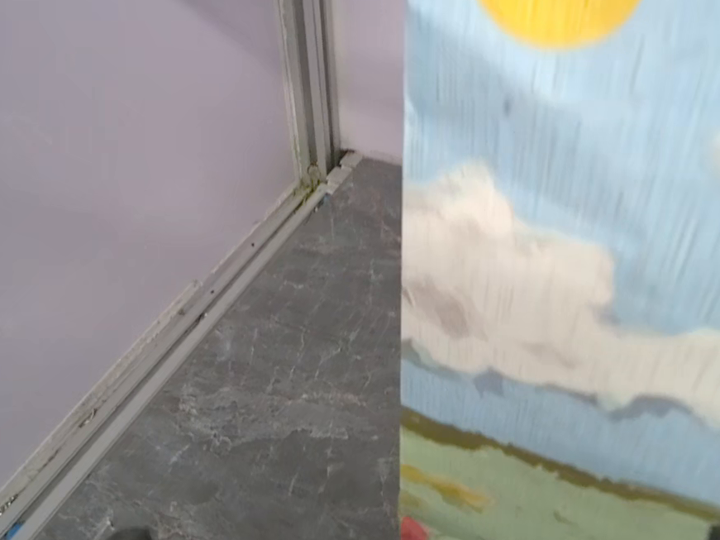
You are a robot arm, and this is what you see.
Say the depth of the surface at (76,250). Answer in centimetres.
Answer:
Around 35.3 centimetres.
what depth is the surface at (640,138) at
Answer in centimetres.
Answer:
I'd estimate 8.9 centimetres.
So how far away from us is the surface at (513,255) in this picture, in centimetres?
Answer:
Approximately 11.4 centimetres.
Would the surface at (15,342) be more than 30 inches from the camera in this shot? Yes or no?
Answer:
no
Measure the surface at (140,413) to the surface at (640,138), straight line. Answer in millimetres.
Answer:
I'd say 302 millimetres.
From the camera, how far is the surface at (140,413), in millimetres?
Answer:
Looks like 324 millimetres.
